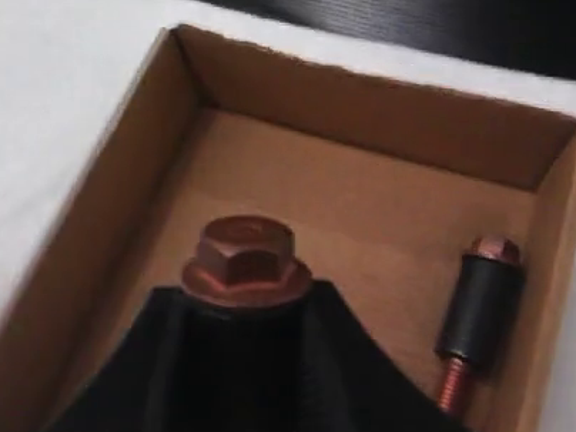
- camera-to-copper bolt near (245, 261) distance (cm): 10.7
- distance camera to the point at (294, 280) (cm): 11.1
- sensor-to-point at (96, 431) distance (cm): 8.2
- lens-to-point at (446, 431) distance (cm): 8.4
- the point at (200, 295) distance from lens (cm): 10.6
- the point at (324, 328) depth (cm): 10.8
